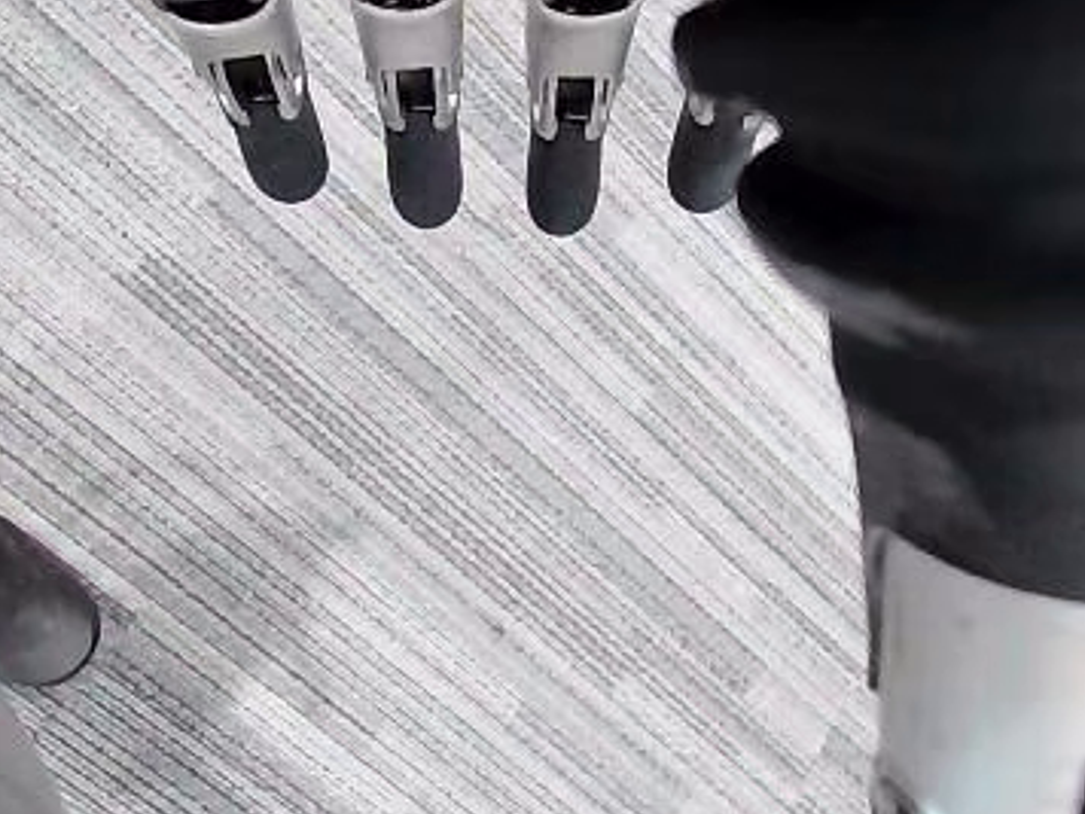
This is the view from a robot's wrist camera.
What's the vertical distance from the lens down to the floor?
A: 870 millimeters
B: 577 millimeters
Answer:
B
